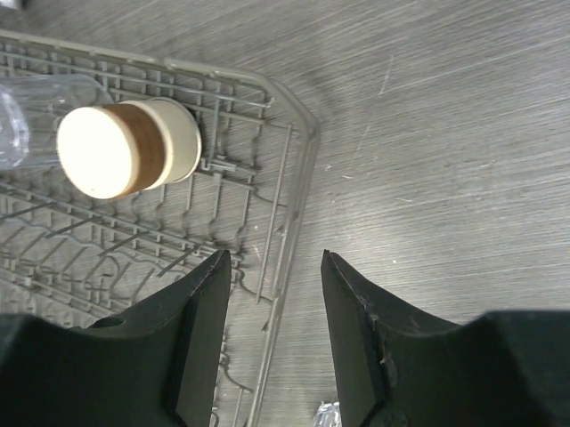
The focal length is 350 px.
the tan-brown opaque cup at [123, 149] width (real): 6.4 centimeters.
